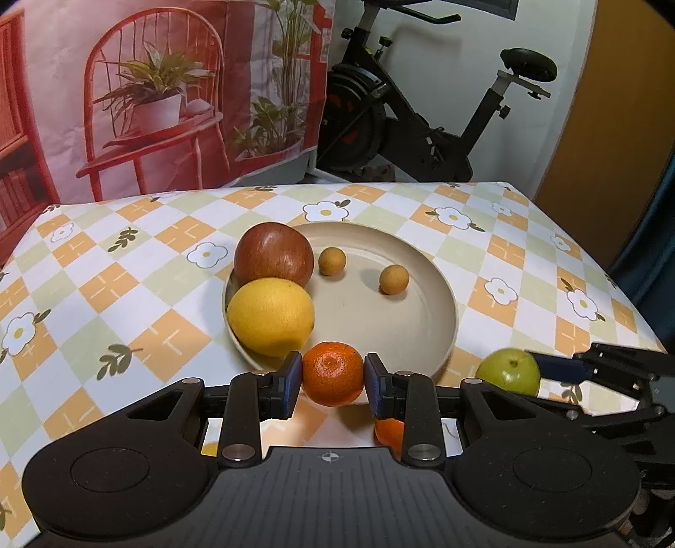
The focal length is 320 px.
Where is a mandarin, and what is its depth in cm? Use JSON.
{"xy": [333, 372], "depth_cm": 14.7}
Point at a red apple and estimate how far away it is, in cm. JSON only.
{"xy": [273, 252], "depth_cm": 23.5}
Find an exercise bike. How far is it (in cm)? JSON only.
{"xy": [422, 126], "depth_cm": 92.5}
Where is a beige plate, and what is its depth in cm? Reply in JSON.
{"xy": [438, 295], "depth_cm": 27.6}
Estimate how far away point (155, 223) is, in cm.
34.2
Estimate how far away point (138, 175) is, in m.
0.667
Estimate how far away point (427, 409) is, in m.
0.080
